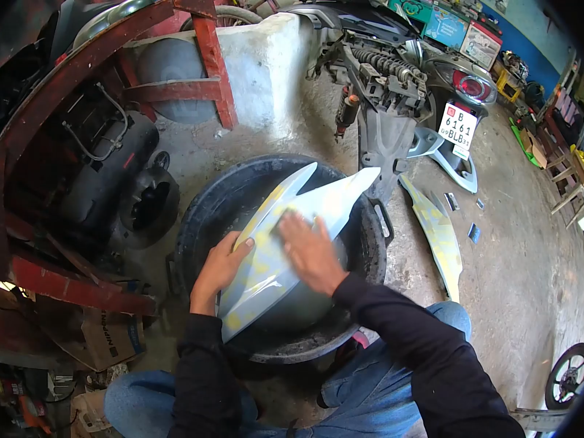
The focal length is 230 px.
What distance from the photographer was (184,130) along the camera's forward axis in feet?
3.02

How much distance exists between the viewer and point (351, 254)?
56.2 centimetres

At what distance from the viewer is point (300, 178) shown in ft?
1.59

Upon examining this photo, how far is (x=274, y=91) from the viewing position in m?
0.72

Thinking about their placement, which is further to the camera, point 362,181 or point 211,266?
point 362,181

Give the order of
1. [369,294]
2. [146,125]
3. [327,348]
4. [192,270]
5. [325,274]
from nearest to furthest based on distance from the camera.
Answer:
[369,294]
[325,274]
[327,348]
[192,270]
[146,125]

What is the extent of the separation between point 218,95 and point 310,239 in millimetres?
624

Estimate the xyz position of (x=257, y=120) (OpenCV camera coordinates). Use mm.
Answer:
(-135, -405, 850)

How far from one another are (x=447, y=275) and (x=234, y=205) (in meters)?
0.73

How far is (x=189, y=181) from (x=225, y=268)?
61.4cm

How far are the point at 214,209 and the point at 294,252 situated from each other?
262 mm

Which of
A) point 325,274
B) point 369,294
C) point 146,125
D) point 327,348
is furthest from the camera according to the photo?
point 146,125

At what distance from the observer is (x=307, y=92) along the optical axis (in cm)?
102.2

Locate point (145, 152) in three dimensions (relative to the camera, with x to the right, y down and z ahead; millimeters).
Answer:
(-558, -264, 704)

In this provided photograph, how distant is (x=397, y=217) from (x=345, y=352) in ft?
1.69

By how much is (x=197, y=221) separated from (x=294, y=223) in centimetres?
24.4

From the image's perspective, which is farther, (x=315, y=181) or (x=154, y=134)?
(x=154, y=134)

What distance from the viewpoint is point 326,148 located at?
2.987 feet

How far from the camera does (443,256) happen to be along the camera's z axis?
657 millimetres

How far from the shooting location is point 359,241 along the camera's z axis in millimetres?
544

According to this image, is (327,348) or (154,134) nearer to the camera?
(327,348)

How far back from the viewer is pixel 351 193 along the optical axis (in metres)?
0.49

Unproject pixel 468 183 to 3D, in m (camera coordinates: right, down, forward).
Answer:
(0.825, -0.169, 0.796)
